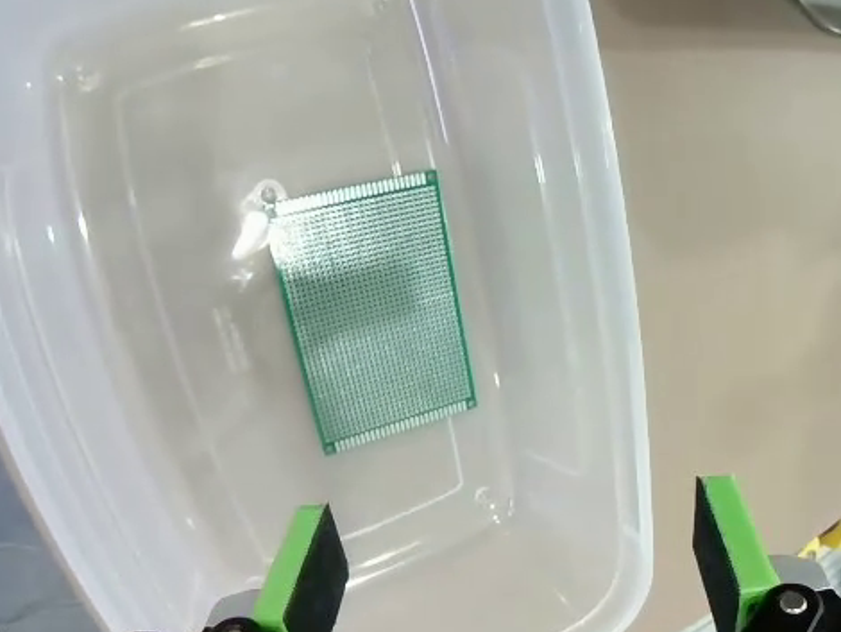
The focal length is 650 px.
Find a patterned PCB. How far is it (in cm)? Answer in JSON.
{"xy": [371, 310], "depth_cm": 29.5}
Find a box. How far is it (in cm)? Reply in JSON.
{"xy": [611, 332], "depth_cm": 24.7}
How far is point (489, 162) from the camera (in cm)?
29.6
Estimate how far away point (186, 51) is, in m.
0.23
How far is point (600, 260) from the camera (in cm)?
23.8
